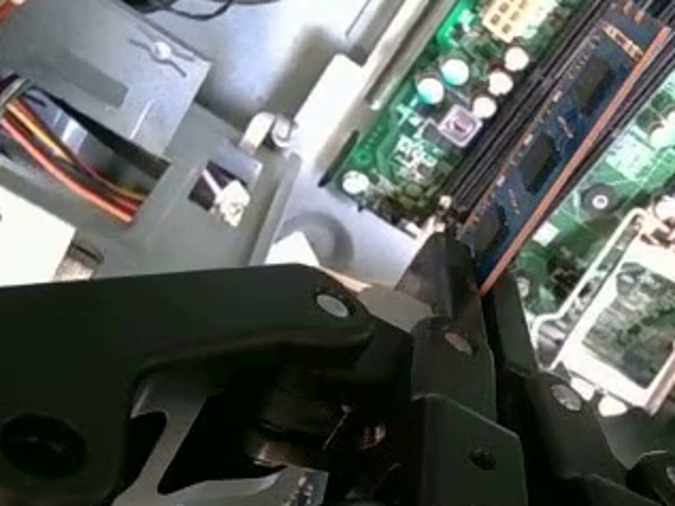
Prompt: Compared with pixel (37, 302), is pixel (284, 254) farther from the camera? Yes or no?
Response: Yes.

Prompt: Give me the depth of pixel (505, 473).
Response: ~0.09 m.

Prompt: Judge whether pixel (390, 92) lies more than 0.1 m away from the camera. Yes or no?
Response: Yes.

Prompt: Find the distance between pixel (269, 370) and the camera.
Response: ~0.10 m.

